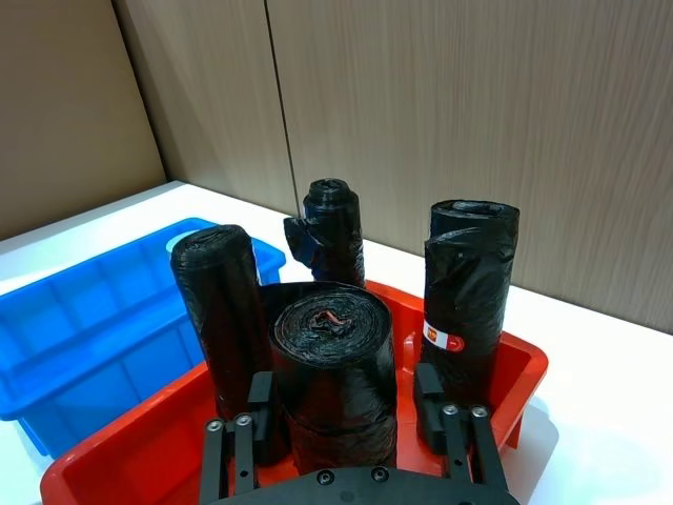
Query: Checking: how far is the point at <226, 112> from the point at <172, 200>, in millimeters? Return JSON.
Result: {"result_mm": 213}
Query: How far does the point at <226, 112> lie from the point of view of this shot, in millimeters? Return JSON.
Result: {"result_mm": 645}
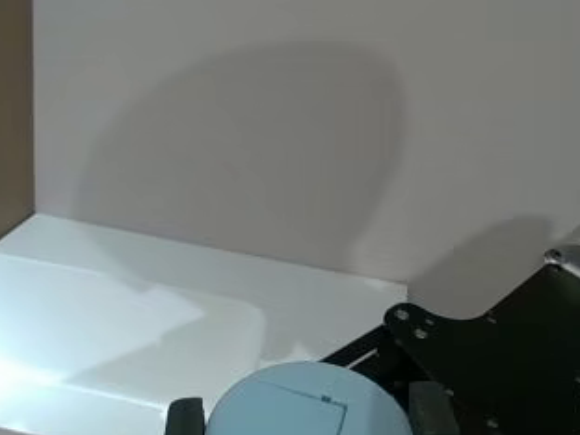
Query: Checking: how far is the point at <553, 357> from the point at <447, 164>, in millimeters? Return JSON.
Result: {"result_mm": 553}
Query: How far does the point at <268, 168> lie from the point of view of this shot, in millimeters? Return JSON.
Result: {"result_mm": 839}
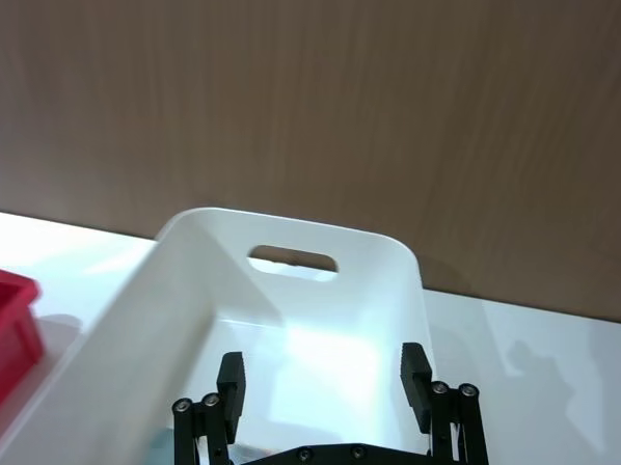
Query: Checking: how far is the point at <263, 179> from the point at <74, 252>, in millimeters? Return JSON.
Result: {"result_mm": 227}
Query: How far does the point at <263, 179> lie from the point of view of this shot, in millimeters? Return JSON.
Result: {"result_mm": 414}
